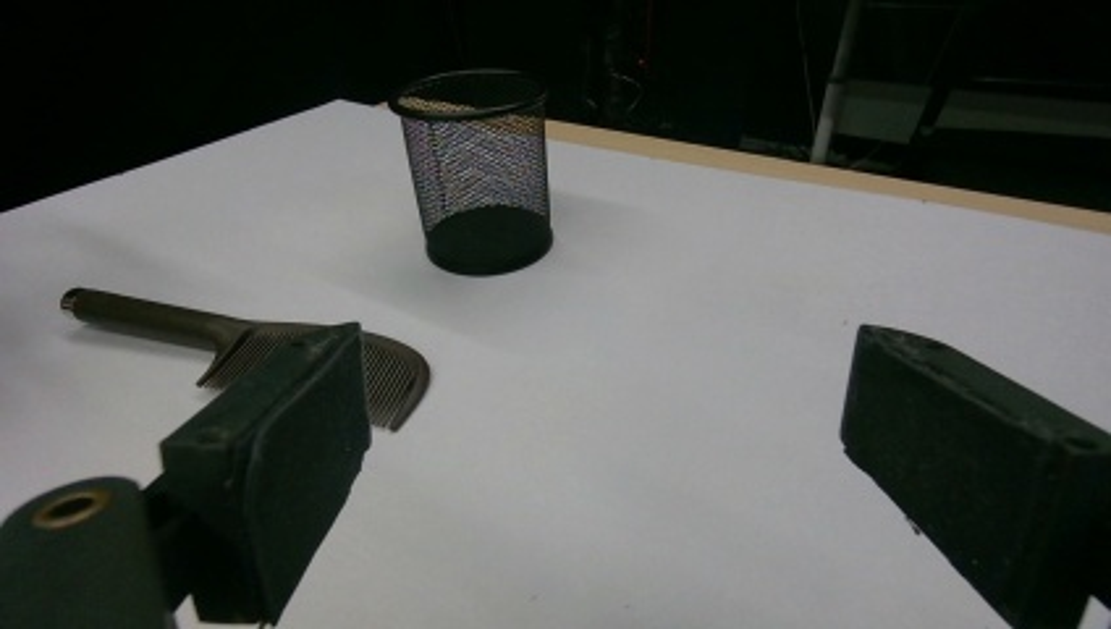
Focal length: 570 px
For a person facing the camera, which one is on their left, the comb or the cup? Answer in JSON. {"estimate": "the cup"}
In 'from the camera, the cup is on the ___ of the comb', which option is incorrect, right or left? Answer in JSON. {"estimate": "left"}
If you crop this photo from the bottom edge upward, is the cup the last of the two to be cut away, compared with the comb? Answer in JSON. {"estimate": "yes"}
